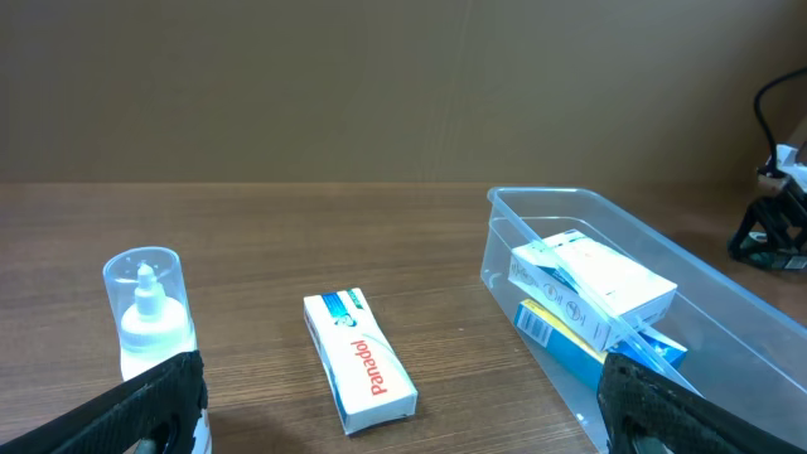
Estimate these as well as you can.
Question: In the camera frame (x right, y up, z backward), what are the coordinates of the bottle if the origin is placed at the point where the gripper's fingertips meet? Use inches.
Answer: [-4.6, 0.4, -3.4]

